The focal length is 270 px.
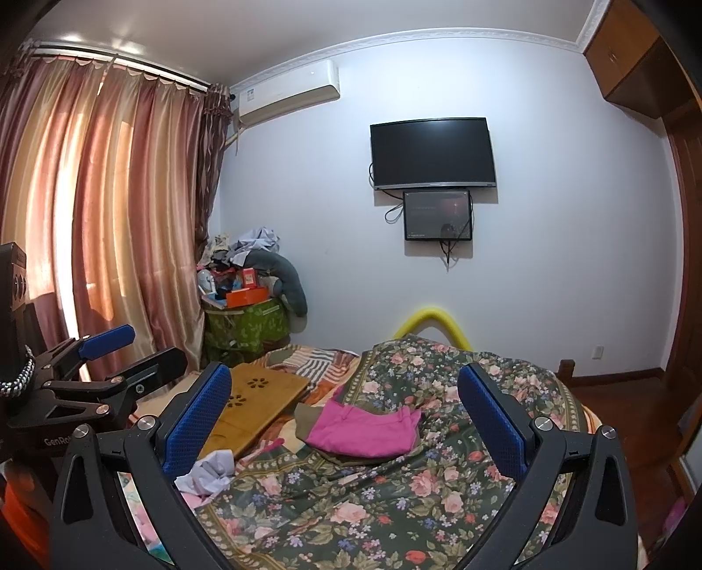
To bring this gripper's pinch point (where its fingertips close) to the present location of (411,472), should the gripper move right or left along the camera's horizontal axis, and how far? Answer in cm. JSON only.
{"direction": "right", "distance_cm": 12.8}

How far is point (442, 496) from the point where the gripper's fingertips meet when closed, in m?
0.420

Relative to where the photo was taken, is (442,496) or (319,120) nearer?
(442,496)

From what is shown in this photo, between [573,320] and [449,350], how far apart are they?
3.842 ft

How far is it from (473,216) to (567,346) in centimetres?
109.2

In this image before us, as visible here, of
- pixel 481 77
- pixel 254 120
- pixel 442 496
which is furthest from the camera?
pixel 254 120

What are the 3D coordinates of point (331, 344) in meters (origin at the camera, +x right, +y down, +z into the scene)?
(-0.073, 0.392, 1.934)

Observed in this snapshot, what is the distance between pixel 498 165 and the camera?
1.309m

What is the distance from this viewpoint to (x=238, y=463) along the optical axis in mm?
492

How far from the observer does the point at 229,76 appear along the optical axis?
5.537 feet

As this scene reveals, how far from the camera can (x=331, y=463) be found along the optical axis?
1.767 feet

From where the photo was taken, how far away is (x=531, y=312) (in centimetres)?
138.2

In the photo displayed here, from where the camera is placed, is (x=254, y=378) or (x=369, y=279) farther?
(x=369, y=279)

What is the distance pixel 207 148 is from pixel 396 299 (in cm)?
194.4

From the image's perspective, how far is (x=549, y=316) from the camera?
133.7 cm

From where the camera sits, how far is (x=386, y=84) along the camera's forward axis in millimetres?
1443

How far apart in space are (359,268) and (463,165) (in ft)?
3.048

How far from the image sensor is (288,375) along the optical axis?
0.991m

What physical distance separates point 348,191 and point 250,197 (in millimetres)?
839

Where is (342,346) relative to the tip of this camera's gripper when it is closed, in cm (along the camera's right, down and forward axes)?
(0.2, 36.3, 177.7)

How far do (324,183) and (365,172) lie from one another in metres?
0.302

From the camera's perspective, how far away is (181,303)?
1568mm

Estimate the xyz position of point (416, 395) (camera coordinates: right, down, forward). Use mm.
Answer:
(221, 314, 742)

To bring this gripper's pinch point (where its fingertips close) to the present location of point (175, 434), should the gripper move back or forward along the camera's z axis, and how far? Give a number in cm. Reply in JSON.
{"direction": "back", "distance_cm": 5.9}

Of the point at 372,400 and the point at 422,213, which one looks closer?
the point at 372,400

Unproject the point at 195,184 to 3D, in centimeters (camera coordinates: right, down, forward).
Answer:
(-117.5, -84.4, 181.4)

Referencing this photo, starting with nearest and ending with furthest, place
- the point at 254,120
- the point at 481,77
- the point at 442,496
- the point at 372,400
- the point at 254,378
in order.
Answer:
the point at 442,496 → the point at 372,400 → the point at 254,378 → the point at 481,77 → the point at 254,120
